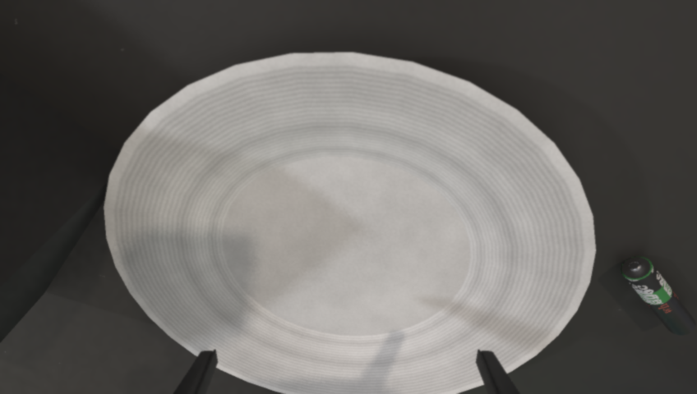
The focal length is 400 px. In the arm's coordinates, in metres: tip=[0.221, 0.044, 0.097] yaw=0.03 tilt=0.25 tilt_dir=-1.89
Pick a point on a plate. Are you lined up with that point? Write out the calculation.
Plate: at (348, 226)
Going straight down, the gripper lands at: (356, 258)
Gap right in the image ≈ -0.003 m
Gap up in the image ≈ 0.017 m
Image right, in the arm's axes = (cos(yaw), sin(yaw)) = (cos(0.03), sin(0.03)) = (1.000, 0.030)
Image up, in the arm's axes = (-sin(yaw), cos(yaw)) = (-0.030, 1.000)
Move = gap right · image right + gap up · image up = -0.003 · (1.000, 0.030) + 0.017 · (-0.030, 1.000) = (-0.004, 0.017) m
Goal = tip + move = (0.221, 0.044) + (-0.004, 0.017) = (0.217, 0.061) m
Distance to move = √((-0.004)² + 0.017²) = 0.017 m
Lined up (within 0.02 m)? 0.017 < 0.02, so yes
